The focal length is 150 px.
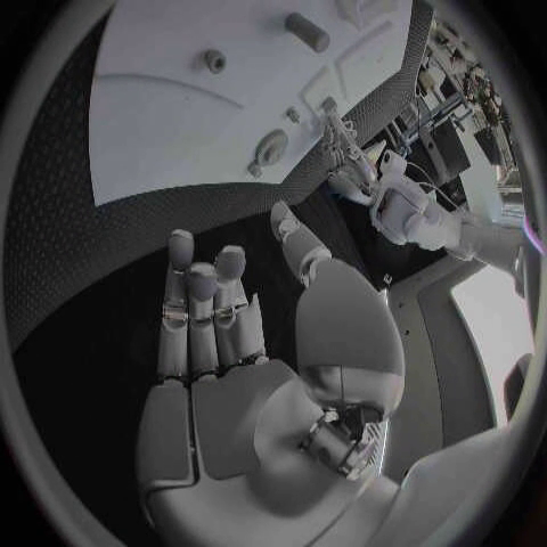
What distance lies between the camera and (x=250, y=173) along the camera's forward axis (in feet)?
0.860

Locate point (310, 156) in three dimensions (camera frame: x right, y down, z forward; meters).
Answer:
(0.109, -0.245, 0.351)

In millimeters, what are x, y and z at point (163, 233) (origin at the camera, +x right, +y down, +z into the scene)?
(-184, -55, 226)

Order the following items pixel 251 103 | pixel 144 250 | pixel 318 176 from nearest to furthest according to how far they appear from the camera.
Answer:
pixel 251 103, pixel 144 250, pixel 318 176

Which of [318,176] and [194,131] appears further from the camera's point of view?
[318,176]

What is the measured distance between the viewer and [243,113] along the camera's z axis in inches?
5.38

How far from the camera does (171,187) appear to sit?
6.33 inches

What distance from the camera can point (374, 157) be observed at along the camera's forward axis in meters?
1.103

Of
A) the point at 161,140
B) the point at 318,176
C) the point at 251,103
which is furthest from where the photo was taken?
the point at 318,176

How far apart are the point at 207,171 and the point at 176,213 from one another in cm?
8.0

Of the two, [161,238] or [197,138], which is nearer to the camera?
[197,138]

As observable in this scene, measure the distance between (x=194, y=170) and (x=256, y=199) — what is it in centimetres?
24.4

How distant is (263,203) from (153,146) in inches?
14.60

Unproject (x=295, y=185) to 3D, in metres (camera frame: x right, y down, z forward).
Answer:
(0.089, -0.236, 0.477)

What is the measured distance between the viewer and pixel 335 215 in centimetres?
207.0

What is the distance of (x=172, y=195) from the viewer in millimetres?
177

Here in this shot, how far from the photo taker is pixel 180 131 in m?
0.109

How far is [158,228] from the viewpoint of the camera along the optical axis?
0.208 meters

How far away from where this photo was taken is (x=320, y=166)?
18.23 inches

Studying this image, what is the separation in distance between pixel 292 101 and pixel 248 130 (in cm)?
6.9

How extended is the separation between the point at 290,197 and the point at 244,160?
380 millimetres

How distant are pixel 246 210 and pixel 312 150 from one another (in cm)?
21.6

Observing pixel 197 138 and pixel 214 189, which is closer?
pixel 197 138
